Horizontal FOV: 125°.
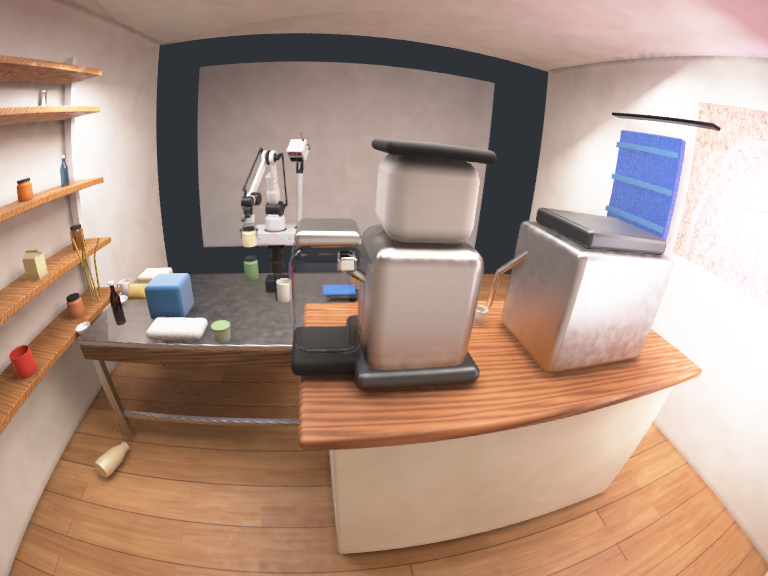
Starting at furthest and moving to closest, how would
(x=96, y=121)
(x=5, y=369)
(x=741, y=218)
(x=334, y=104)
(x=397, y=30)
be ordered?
1. (x=334, y=104)
2. (x=397, y=30)
3. (x=96, y=121)
4. (x=741, y=218)
5. (x=5, y=369)

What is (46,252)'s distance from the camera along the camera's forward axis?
1580 millimetres

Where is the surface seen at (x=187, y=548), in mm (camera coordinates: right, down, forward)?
(-1019, 1351, 1277)

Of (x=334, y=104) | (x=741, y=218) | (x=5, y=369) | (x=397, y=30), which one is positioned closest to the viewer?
(x=5, y=369)

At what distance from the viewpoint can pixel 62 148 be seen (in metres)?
1.608

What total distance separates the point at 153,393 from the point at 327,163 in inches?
164.45

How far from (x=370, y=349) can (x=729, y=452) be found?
2.709 m

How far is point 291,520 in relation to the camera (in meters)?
1.576

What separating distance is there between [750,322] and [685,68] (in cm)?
199.2

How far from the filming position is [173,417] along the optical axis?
1859 millimetres

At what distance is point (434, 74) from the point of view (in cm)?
489.2

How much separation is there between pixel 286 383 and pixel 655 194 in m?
3.310

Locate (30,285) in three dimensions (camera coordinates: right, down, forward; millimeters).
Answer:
(-1909, -14, 1223)

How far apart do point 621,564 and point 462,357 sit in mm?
1698

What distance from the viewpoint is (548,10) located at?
1.820m

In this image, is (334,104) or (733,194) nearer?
(733,194)

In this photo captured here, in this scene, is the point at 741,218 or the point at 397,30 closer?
the point at 741,218

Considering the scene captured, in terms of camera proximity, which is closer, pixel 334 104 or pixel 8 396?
pixel 8 396

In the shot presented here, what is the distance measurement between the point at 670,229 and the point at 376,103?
4.416 metres

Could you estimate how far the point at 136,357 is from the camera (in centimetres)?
159.3

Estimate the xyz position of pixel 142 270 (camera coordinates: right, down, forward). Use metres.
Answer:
(-2.528, -0.183, 3.097)

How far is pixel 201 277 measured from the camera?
7.801ft

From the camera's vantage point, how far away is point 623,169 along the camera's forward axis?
8.086 ft
